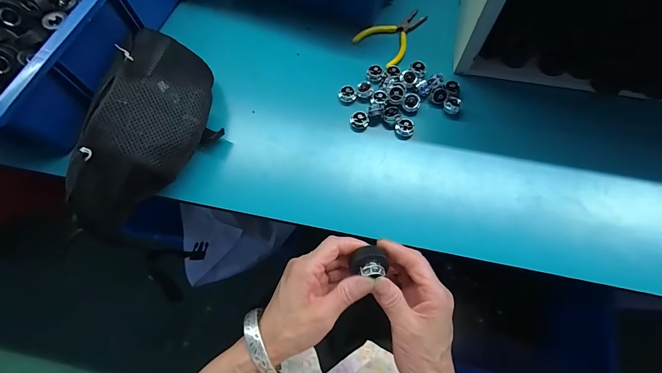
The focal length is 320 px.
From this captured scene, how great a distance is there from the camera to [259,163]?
1.425 feet

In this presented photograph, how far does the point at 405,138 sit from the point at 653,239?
1.048 feet

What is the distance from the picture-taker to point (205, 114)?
417 millimetres

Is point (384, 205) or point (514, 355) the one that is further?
point (514, 355)

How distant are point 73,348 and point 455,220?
47.60 inches

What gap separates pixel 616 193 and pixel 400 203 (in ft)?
0.887

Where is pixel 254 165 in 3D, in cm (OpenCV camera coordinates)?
(-10.5, -2.9, 43.3)

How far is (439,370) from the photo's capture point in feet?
0.881

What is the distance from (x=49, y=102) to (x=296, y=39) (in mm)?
359

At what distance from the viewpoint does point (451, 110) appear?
44.0 cm

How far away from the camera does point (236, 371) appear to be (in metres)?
0.265

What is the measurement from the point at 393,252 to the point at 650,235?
13.15 inches

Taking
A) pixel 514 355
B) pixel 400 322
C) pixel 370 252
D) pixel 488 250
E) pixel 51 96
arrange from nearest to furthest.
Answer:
pixel 400 322 → pixel 370 252 → pixel 488 250 → pixel 51 96 → pixel 514 355

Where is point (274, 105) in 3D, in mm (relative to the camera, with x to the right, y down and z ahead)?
(-82, -119, 466)

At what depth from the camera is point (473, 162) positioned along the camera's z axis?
1.406 ft

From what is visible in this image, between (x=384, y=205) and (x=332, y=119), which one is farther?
(x=332, y=119)

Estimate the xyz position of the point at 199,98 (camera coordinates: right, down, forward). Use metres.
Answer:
(-0.172, -0.115, 0.414)

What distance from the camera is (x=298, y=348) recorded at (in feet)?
0.872

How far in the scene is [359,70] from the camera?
0.479 metres

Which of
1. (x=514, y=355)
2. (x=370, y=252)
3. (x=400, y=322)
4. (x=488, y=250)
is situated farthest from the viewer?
(x=514, y=355)

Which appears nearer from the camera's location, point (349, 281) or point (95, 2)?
point (349, 281)

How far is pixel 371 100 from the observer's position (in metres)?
0.454

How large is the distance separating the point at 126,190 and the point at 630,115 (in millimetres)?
667
